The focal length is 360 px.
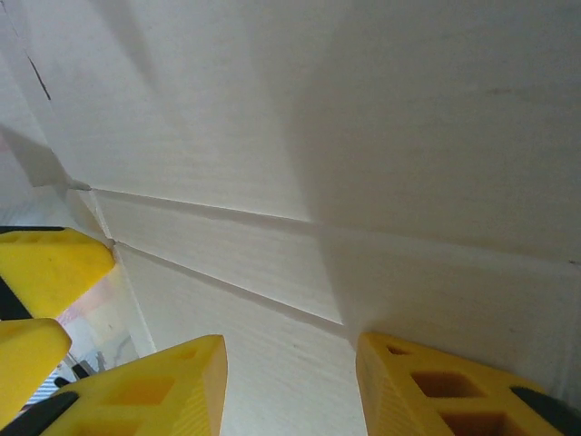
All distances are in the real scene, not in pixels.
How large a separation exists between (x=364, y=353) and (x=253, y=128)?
0.061 meters

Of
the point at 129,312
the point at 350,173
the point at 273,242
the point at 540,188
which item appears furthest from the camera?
the point at 129,312

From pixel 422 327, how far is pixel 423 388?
1.2 centimetres

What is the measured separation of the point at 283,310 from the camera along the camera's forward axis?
0.109 m

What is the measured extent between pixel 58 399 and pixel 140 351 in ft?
0.654

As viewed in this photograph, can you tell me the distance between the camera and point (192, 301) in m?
0.153

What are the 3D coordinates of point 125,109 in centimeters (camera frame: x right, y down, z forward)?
(-5.8, -4.0, 12.8)

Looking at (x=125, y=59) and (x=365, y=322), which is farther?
(x=125, y=59)

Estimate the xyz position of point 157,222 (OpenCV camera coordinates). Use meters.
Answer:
(-0.053, 0.001, 0.146)

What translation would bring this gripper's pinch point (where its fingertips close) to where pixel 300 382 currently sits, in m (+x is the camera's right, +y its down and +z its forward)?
(0.003, 0.020, 0.027)

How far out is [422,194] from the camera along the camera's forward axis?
6.7 centimetres

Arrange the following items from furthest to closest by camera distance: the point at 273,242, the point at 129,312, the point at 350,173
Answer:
the point at 129,312 > the point at 273,242 > the point at 350,173

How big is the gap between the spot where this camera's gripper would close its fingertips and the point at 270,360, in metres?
0.038

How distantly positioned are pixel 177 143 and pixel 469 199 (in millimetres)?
88

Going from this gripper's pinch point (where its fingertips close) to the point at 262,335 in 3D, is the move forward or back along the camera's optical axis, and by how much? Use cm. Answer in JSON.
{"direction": "forward", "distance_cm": 3.1}

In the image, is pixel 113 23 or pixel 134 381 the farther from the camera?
pixel 113 23

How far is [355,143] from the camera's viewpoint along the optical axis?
2.82 inches

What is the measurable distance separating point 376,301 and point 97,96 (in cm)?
12.9

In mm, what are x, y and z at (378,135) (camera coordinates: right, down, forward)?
(17, -16, 68)

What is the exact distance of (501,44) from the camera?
0.166 feet

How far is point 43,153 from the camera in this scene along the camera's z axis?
0.216 m

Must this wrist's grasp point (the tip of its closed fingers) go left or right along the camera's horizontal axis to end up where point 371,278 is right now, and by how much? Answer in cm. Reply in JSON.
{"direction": "right", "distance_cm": 1.8}

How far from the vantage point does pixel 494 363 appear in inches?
2.79

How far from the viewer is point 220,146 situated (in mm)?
101

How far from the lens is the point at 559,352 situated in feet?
0.203

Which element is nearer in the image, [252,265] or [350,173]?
[350,173]

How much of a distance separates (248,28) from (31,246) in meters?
0.173
